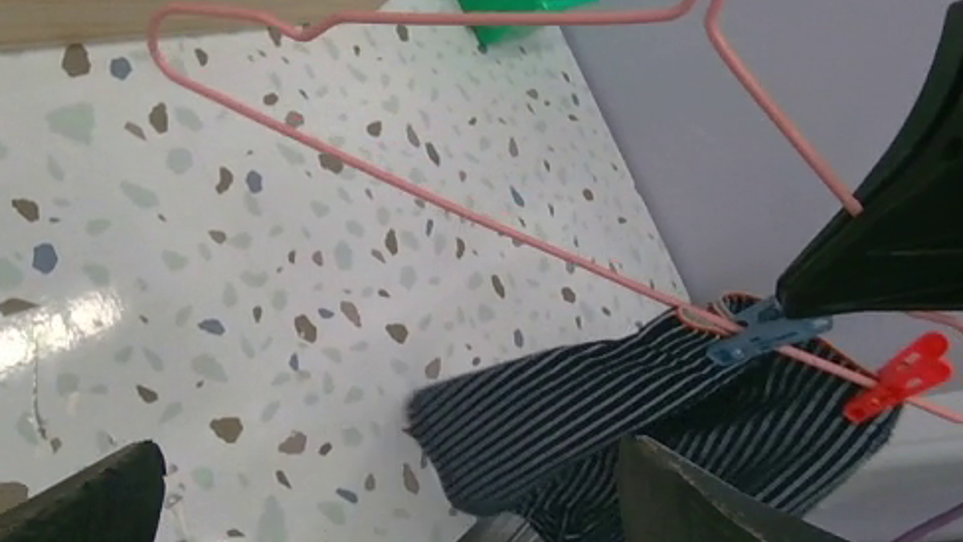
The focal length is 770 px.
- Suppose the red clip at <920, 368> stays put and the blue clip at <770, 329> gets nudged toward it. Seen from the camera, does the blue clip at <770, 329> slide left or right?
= right
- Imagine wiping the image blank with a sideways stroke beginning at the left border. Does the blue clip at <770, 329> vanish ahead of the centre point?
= no
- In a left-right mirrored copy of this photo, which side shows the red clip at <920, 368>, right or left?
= left
